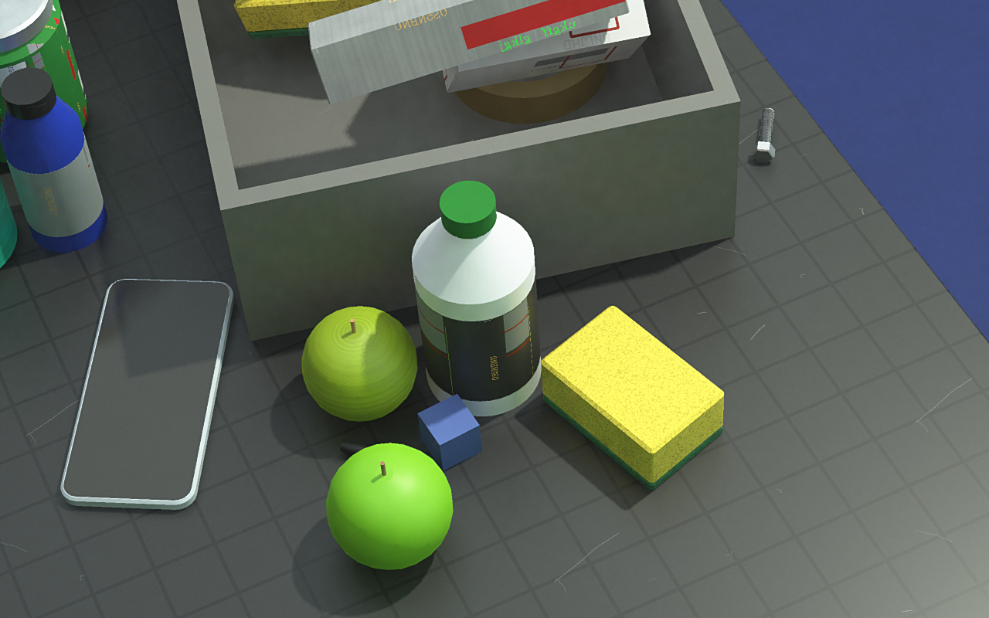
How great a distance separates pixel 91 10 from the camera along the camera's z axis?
153.4cm

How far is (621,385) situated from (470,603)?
0.149 metres

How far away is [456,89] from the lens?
4.673 ft

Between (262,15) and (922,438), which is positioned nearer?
(922,438)

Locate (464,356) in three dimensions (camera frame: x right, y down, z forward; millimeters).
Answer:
(-17, 26, 1264)

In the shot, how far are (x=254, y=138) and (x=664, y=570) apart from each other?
0.410 meters

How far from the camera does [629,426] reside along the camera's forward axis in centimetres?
125.1

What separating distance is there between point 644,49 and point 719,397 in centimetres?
30.7

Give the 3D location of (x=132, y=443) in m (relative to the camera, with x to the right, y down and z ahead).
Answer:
(-0.208, 0.077, 1.300)

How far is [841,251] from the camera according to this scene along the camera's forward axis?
4.493 ft

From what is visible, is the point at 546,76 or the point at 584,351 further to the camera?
the point at 546,76

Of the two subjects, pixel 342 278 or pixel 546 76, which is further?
pixel 546 76

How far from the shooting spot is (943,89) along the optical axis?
2.491 meters

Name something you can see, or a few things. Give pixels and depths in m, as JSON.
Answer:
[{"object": "sponge", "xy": [632, 396], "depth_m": 1.264}, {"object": "bolt", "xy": [764, 141], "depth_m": 1.414}]

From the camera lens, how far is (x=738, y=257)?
137.1cm

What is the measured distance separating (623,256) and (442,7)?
18.8cm

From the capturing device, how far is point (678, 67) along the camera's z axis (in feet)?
4.527

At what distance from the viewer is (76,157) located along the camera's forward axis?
1.352 meters
